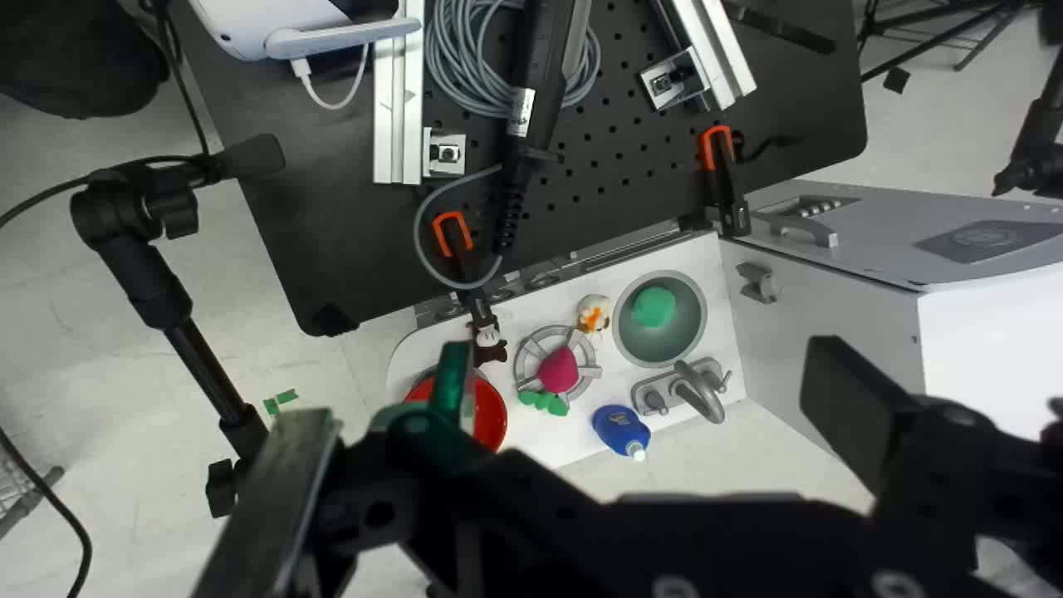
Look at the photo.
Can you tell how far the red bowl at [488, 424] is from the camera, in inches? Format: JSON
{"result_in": 36.0}
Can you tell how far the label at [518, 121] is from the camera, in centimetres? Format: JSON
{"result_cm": 49.9}
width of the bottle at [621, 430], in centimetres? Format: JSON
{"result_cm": 6.5}
